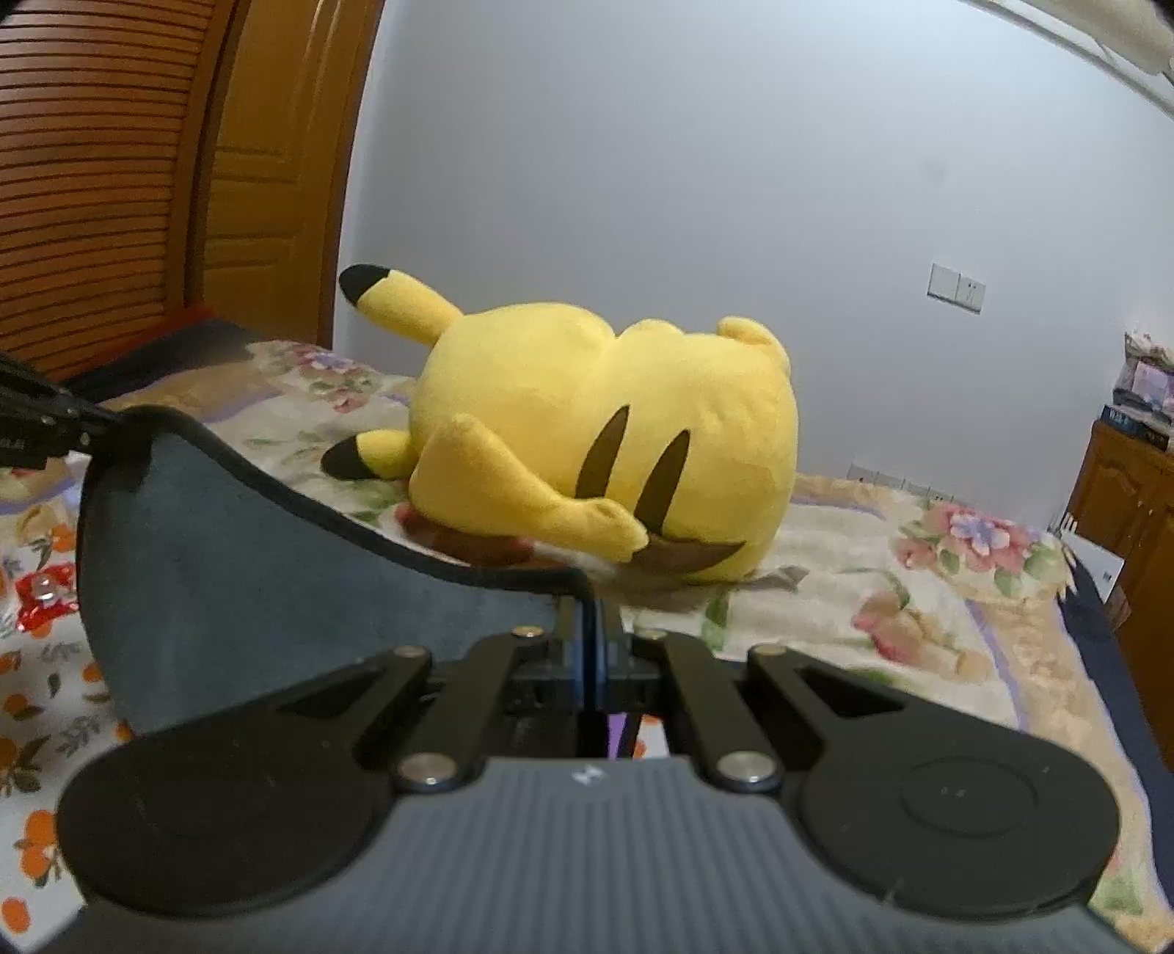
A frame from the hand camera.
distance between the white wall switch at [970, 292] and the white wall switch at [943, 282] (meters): 0.086
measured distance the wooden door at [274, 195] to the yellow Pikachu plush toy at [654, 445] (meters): 1.633
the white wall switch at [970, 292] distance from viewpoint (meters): 1.164
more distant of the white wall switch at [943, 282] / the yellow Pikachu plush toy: white wall switch
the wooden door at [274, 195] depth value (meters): 1.336
